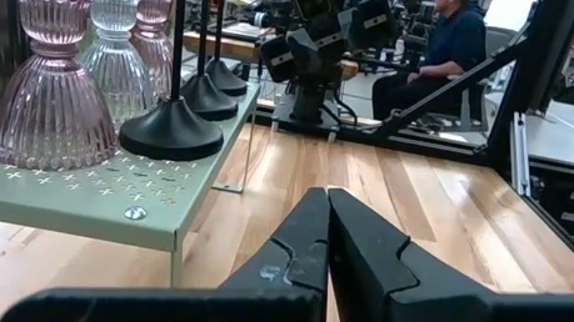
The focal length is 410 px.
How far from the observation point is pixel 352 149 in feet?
2.442

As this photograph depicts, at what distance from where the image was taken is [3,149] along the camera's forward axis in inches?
8.52

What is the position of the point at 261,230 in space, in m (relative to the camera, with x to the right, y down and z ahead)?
(-0.028, 0.076, 0.452)

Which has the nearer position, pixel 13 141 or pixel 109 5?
pixel 13 141

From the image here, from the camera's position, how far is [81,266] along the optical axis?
354 millimetres

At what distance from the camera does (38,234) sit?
1.258 ft

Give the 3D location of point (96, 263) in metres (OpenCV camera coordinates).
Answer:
(-0.168, 0.091, 0.361)

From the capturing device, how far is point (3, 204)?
18.7cm

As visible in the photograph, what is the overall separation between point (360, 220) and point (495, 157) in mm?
776

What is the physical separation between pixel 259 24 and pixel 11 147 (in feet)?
5.802

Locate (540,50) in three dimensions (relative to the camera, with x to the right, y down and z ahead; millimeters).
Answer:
(431, -188, 672)

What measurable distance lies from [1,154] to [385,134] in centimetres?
65.5

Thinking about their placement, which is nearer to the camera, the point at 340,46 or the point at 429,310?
the point at 429,310

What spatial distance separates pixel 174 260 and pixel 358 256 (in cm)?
14.2

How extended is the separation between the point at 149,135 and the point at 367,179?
426 millimetres

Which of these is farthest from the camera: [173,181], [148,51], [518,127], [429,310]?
[518,127]

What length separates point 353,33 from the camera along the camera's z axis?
0.561 metres

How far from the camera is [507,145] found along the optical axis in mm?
745

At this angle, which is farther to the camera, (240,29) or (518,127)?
(240,29)

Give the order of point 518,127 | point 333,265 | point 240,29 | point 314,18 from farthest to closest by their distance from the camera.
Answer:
point 240,29, point 518,127, point 314,18, point 333,265

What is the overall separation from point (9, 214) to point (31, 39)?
9.5 cm

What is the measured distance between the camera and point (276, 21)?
1.859 metres

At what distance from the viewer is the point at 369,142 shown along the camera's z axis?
781 millimetres
